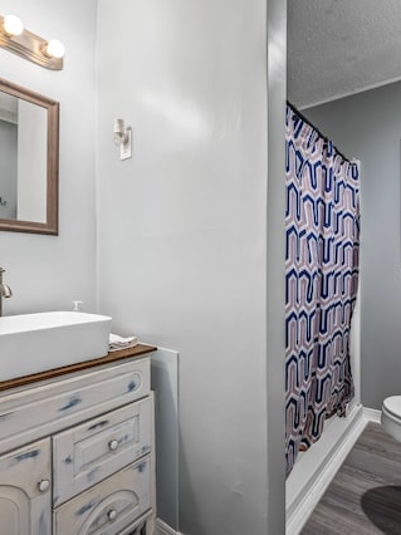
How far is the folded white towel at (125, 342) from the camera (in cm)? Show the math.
Endpoints: (108, 342), (138, 341)
Physical size ≈ 11.7 cm
Size in pixels = √((138 − 108)² + (342 − 341)²) = 30 px
Focal length ≈ 340 px
Distance = focal length × physical size / size in pixels = 340 × 11.7 / 30 = 132.6 cm
